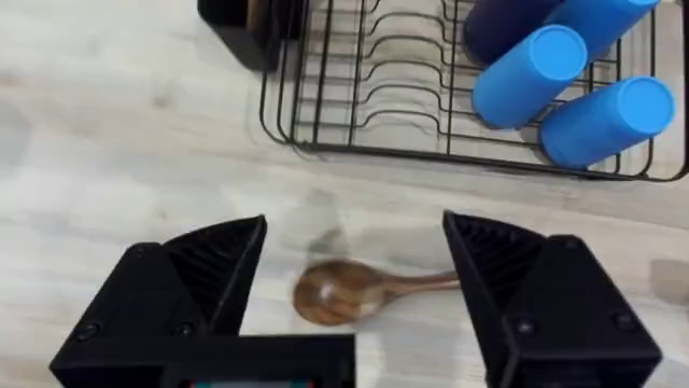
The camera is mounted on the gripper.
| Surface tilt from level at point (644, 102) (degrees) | 1 |
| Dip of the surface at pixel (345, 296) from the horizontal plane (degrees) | 9 |
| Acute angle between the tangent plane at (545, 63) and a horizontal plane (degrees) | 1 |
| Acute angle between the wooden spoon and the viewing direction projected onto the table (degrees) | 85 |
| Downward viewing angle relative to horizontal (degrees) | 83 |
